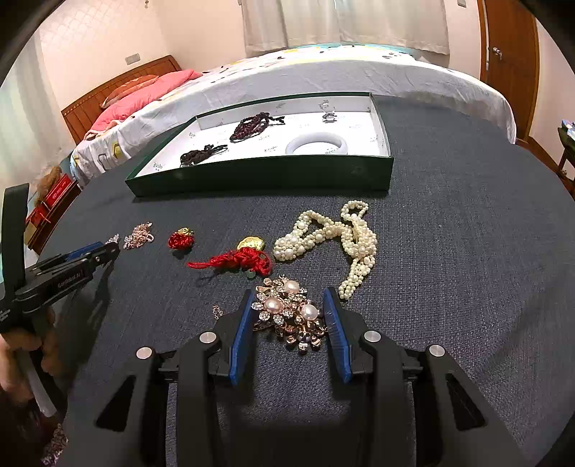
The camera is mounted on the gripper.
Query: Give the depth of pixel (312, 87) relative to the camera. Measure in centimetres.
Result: 41.9 cm
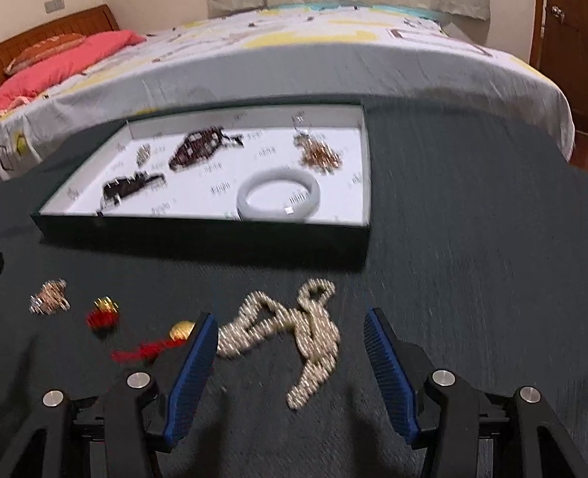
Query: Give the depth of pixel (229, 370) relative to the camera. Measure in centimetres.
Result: 15.9 cm
